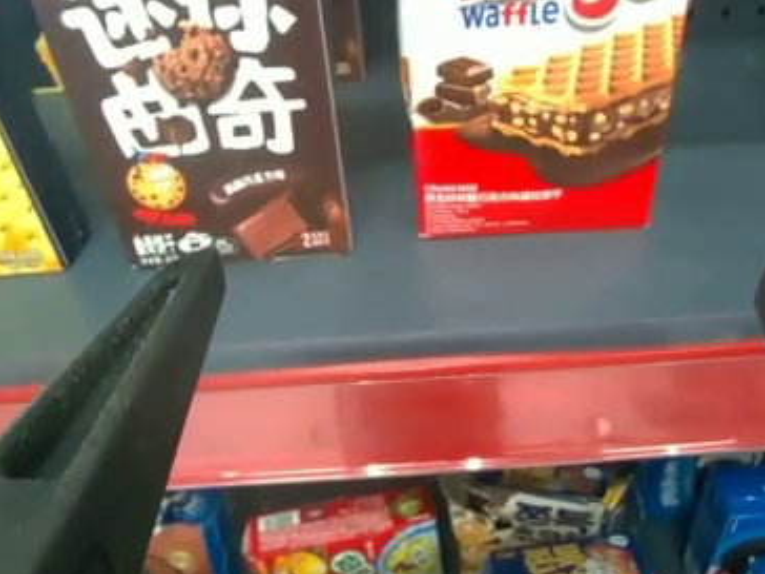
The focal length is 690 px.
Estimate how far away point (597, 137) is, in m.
0.266
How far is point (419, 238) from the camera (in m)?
0.293
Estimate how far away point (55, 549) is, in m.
0.070
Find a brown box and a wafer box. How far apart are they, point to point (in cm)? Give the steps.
Brown box: at (192, 89), depth ≈ 23.4 cm
Wafer box: at (551, 68), depth ≈ 24.8 cm
Gap across the image ≈ 12.5 cm
Depth gap = 24.8 - 23.4 = 1.4 cm
Straight-line distance = sqrt(gap across the image^2 + depth gap^2) = sqrt(12.5^2 + 1.4^2) = 12.6 cm
